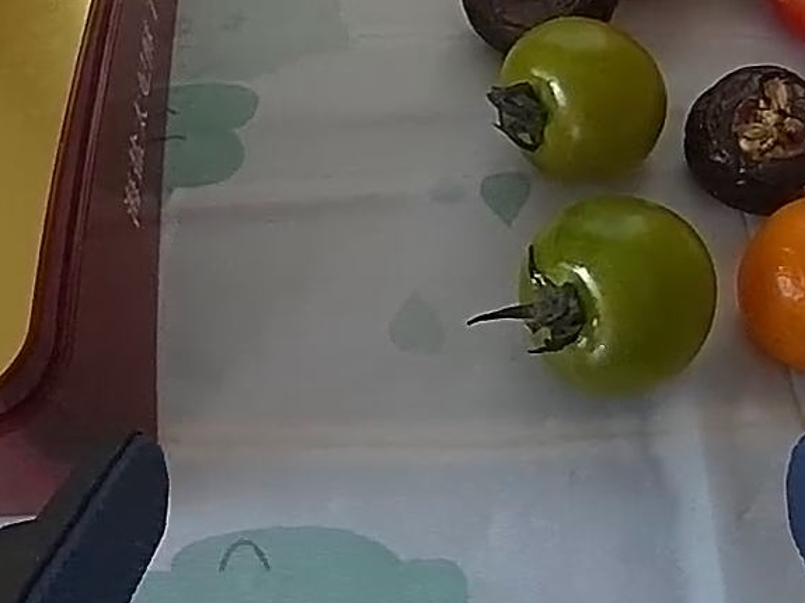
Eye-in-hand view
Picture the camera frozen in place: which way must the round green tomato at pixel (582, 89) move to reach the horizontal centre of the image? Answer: Left
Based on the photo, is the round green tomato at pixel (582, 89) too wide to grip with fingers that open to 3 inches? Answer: No
